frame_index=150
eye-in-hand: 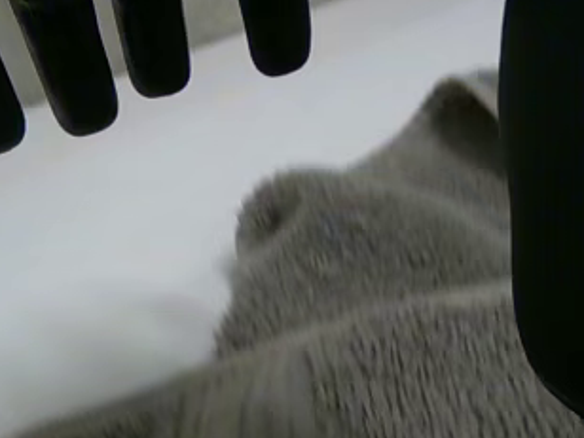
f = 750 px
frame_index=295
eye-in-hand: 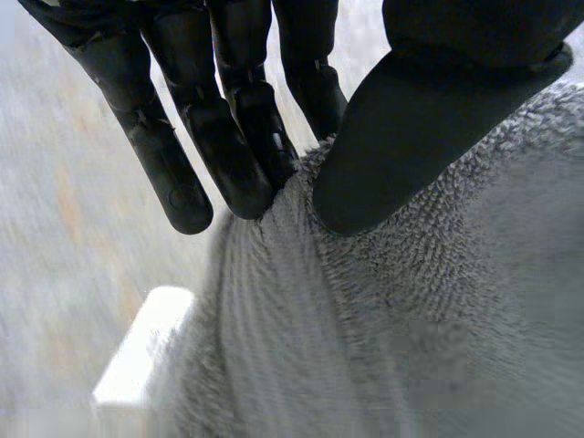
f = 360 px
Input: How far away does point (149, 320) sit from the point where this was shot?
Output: 461 millimeters
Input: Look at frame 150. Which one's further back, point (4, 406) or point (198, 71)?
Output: point (198, 71)
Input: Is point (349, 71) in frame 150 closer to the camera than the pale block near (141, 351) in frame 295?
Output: no
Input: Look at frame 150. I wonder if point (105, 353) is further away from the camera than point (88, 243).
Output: no
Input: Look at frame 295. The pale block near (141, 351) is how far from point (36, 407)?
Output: 124 millimeters
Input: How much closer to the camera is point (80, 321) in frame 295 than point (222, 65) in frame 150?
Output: 161 millimeters
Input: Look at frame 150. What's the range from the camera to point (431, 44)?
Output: 589 millimeters
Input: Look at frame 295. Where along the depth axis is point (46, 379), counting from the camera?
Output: 420 millimeters
